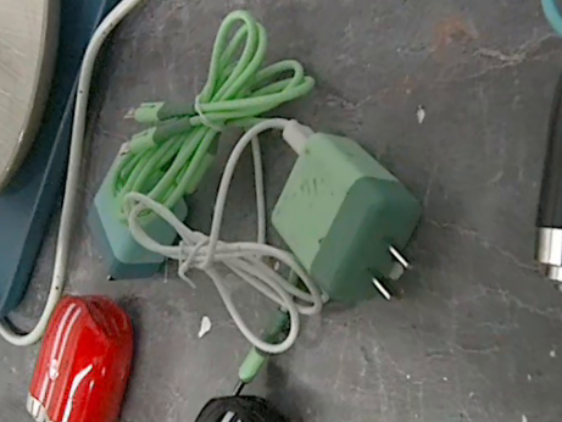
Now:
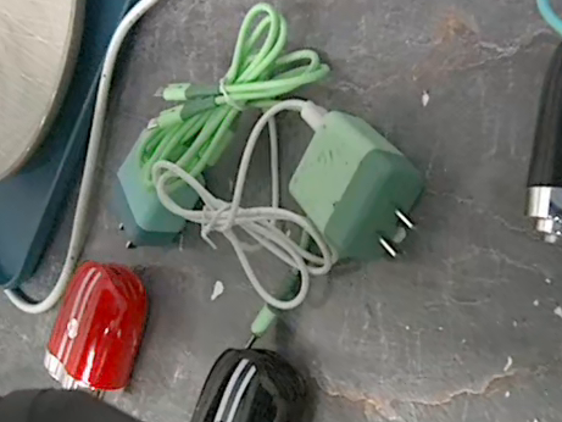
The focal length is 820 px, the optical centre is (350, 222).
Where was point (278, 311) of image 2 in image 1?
[267, 355]
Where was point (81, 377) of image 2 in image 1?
[61, 420]
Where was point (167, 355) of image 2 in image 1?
[156, 396]
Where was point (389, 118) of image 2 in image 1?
[382, 137]
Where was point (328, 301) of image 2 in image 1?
[321, 343]
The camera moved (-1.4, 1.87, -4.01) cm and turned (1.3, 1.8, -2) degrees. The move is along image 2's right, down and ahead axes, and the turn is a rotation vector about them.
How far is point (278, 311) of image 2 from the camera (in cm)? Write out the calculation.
Same point in image 1: (267, 355)
Lens distortion: small, but non-square pixels can throw off triangulation
Estimated depth ≈ 38.1 cm
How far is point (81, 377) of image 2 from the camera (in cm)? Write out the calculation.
Same point in image 1: (61, 420)
Lens distortion: small, but non-square pixels can throw off triangulation
Estimated depth ≈ 43.7 cm
